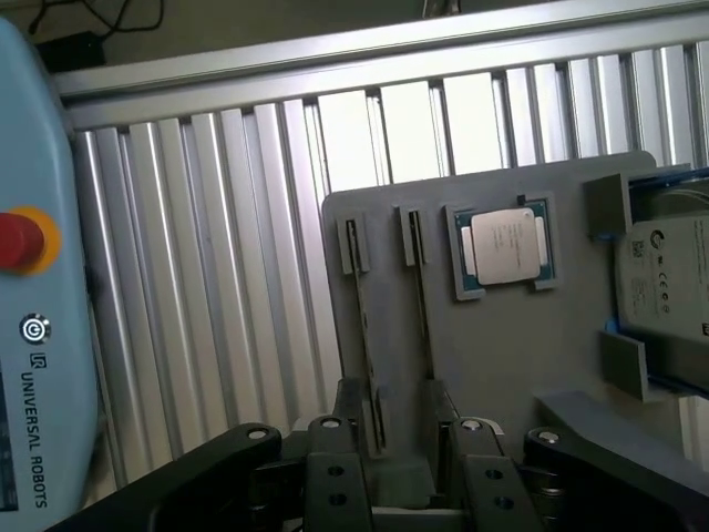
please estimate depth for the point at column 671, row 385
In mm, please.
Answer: 226mm
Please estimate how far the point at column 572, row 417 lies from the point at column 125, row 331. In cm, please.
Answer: 27.5cm
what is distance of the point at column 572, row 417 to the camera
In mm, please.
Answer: 239mm
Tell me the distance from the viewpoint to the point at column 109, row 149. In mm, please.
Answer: 276mm
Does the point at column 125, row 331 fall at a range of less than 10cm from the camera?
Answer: nope
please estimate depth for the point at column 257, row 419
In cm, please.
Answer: 28.1cm
